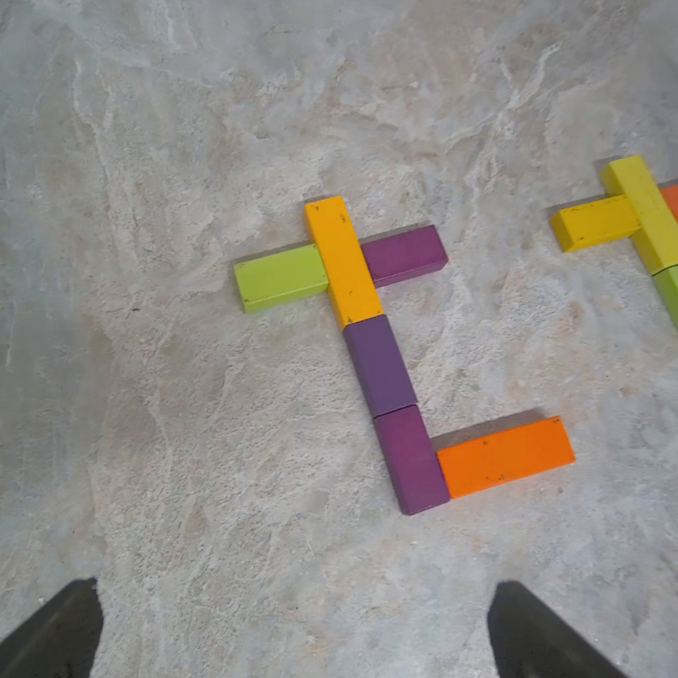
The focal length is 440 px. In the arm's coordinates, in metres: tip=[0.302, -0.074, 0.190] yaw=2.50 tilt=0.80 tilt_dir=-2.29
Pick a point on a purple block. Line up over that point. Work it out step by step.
Purple block: at (409, 452)
Where the gripper would land: (274, 540)
Offset right in the picture ≈ 0.081 m
Offset up in the picture ≈ 0.047 m
Picture right, in the arm's axes = (cos(yaw), sin(yaw)) = (cos(2.50), sin(2.50)) = (-0.801, 0.598)
Picture up, in the arm's axes = (-sin(yaw), cos(yaw)) = (-0.598, -0.801)
Move = offset right × picture right + offset up × picture up = 0.081 × (-0.801, 0.598) + 0.047 × (-0.598, -0.801) = (-0.093, 0.011) m
Goal = tip + move = (0.302, -0.074) + (-0.093, 0.011) = (0.209, -0.063) m
Length of the move = √((-0.093)² + 0.011²) = 0.094 m
Lined up already (within 0.02 m)? 0.094 ≥ 0.02, so no
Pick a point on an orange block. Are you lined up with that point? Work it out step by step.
Orange block: at (526, 450)
Where the gripper would land: (274, 540)
Offset right in the picture ≈ 0.156 m
Offset up in the picture ≈ 0.050 m
Picture right, in the arm's axes = (cos(yaw), sin(yaw)) = (cos(2.50), sin(2.50)) = (-0.801, 0.598)
Picture up, in the arm's axes = (-sin(yaw), cos(yaw)) = (-0.598, -0.801)
Move = offset right × picture right + offset up × picture up = 0.156 × (-0.801, 0.598) + 0.050 × (-0.598, -0.801) = (-0.155, 0.053) m
Goal = tip + move = (0.302, -0.074) + (-0.155, 0.053) = (0.147, -0.021) m
Length of the move = √((-0.155)² + 0.053²) = 0.164 m
Lined up (within 0.02 m)? 0.164 ≥ 0.02, so no
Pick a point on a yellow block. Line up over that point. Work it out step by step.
Yellow block: at (352, 293)
Where the gripper would land: (274, 540)
Offset right in the picture ≈ 0.049 m
Offset up in the picture ≈ 0.144 m
Picture right, in the arm's axes = (cos(yaw), sin(yaw)) = (cos(2.50), sin(2.50)) = (-0.801, 0.598)
Picture up, in the arm's axes = (-sin(yaw), cos(yaw)) = (-0.598, -0.801)
Move = offset right × picture right + offset up × picture up = 0.049 × (-0.801, 0.598) + 0.144 × (-0.598, -0.801) = (-0.125, -0.086) m
Goal = tip + move = (0.302, -0.074) + (-0.125, -0.086) = (0.177, -0.160) m
Length of the move = √((-0.125)² + (-0.086)²) = 0.152 m
Lined up already (within 0.02 m)? 0.152 ≥ 0.02, so no
